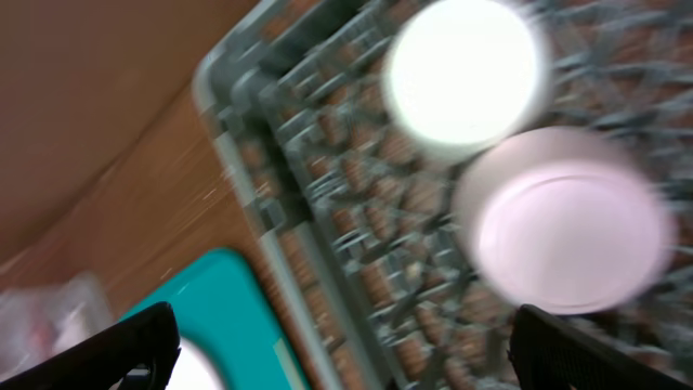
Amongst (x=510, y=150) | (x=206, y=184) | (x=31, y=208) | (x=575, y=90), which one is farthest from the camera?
(x=31, y=208)

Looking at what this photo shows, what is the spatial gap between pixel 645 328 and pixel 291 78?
368 mm

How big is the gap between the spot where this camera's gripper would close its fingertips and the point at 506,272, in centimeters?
15.2

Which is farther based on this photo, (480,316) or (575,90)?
(480,316)

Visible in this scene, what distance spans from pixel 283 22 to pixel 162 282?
39.1 cm

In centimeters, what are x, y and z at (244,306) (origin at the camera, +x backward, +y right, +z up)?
(-42.5, -12.0, -13.6)

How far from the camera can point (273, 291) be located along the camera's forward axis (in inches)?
16.10

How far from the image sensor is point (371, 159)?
348mm

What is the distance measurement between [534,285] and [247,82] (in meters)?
0.30

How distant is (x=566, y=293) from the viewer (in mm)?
199

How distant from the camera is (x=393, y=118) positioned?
336mm

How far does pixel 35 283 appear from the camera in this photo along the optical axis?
65.3cm

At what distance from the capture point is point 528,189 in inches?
7.57

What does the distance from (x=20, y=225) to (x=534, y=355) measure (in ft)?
2.50

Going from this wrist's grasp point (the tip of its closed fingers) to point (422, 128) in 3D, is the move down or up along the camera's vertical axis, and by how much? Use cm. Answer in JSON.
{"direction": "up", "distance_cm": 7.8}

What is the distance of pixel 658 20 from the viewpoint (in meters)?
0.24

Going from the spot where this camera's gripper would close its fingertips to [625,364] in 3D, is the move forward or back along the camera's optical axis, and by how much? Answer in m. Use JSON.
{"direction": "back", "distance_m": 0.033}

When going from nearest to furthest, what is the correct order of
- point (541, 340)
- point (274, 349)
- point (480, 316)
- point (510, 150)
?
point (541, 340) → point (510, 150) → point (480, 316) → point (274, 349)

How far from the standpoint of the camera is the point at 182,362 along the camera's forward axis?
1.544 ft

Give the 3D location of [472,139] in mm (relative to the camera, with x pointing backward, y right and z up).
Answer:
(-223, 82, 34)

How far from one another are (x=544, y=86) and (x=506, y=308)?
0.19 metres

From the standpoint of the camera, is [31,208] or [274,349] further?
[31,208]

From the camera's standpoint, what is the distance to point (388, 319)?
335 millimetres

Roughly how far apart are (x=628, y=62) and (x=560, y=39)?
0.163 ft

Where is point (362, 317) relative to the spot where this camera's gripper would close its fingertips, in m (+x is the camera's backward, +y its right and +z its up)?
(-0.230, 0.018, -0.080)

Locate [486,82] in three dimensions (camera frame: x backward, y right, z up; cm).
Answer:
(-21.3, 8.7, 6.7)

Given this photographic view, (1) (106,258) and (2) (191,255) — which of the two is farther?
(1) (106,258)
